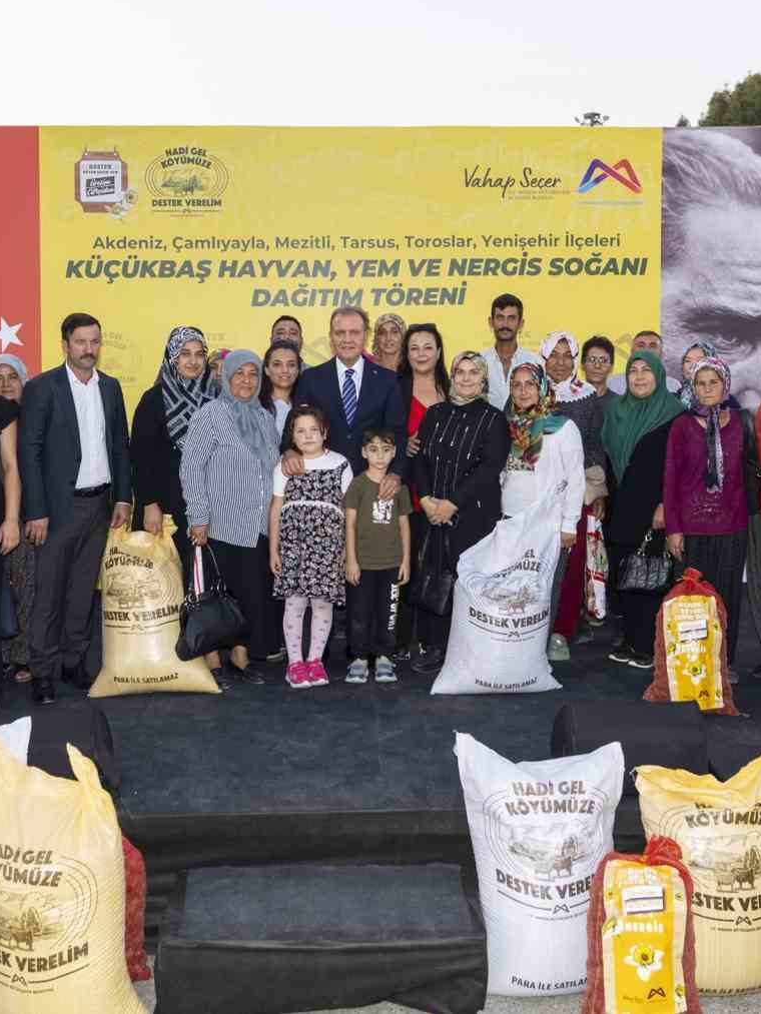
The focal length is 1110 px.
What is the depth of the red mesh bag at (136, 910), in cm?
273.6
